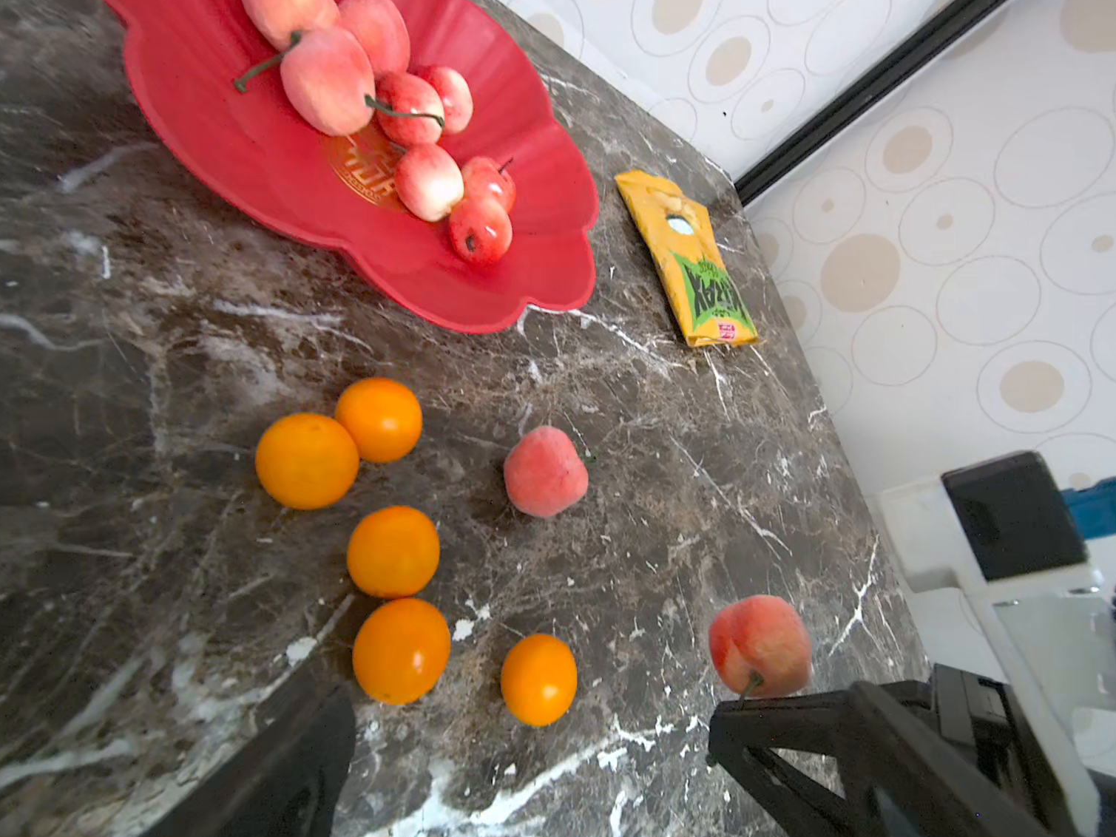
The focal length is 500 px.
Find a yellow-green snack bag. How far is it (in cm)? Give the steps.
Position in the image: (714, 321)
Edge pixels: (653, 176), (725, 343)
Span in pixels = √((725 - 653)² + (343 - 176)²) = 182 px
Actual span ≈ 18.4 cm
Distance = focal length × actual span / span in pixels = 500 × 18.4 / 182 = 50.5 cm
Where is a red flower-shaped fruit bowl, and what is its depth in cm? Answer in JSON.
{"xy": [310, 182], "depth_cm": 24.3}
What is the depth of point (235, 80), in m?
0.231
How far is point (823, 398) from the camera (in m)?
0.762
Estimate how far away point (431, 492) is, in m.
0.232
